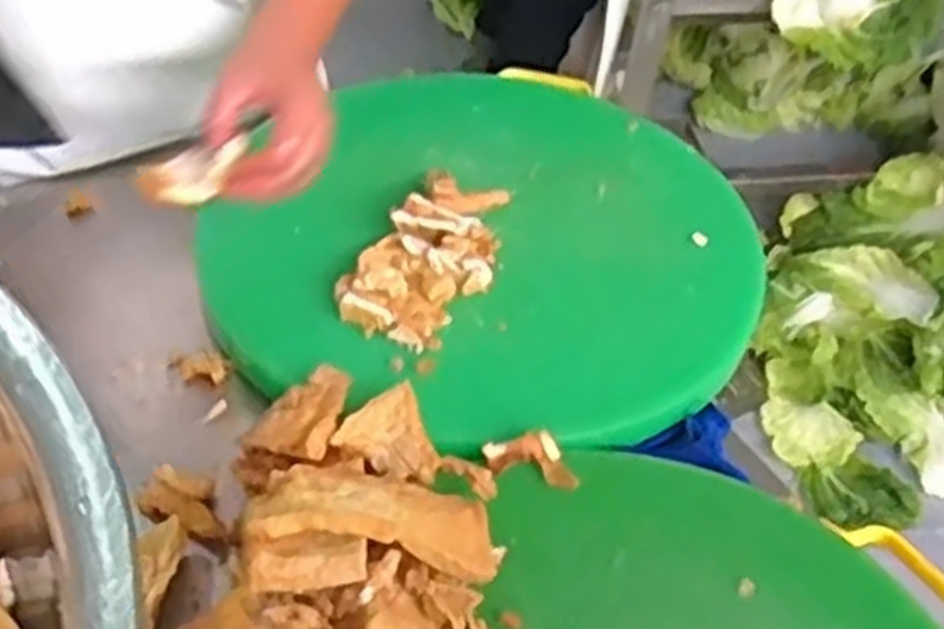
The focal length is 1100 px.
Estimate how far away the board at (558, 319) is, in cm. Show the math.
Edge pixels: (194, 262), (763, 262)
Real size ≈ 41.0 cm
Size in pixels = 763 - 194 = 569 px
Depth = focal length × real size / size in pixels = 1100 × 41.0 / 569 = 79.3 cm
